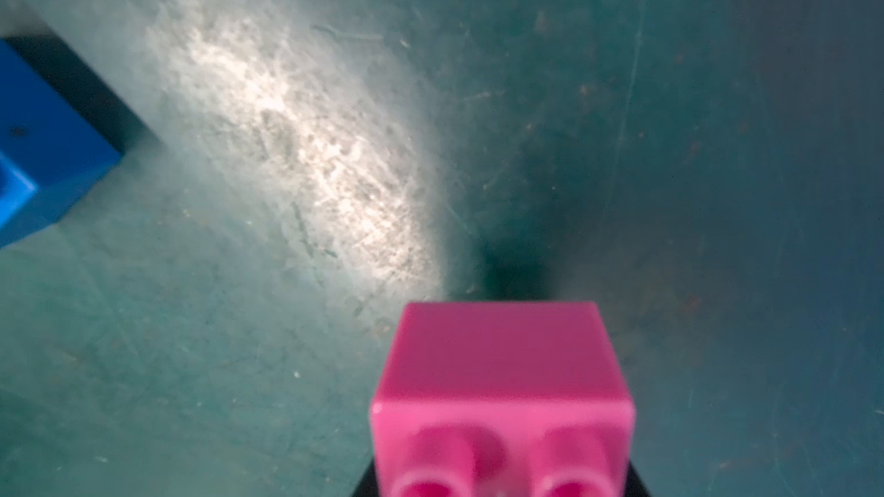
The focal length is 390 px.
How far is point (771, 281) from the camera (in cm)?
10.7
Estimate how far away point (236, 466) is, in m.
0.13
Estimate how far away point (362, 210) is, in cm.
10.0
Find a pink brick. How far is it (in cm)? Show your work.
Location: (504, 411)
Endpoints: (372, 430), (632, 430)
Apparent size = 632 - 372 = 260 px
Real size ≈ 4.2 cm
Distance from the camera = focal length · real size / apparent size = 390 · 4.2 / 260 = 6.3 cm
